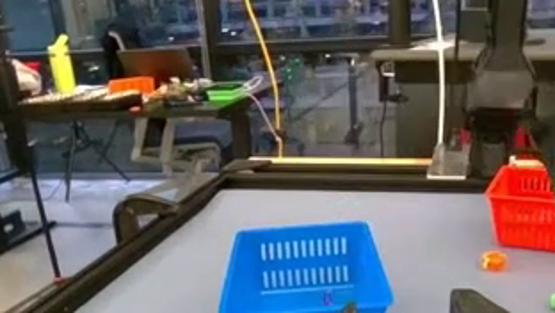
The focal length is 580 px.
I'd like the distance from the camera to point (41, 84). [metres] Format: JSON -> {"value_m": 2.426}
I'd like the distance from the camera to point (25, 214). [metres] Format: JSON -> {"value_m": 3.272}
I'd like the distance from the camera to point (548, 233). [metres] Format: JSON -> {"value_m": 0.517}
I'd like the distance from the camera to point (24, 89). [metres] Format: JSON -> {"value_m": 2.324}
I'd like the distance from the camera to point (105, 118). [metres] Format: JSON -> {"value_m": 2.107}
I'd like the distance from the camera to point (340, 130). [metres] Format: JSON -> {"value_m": 3.337}
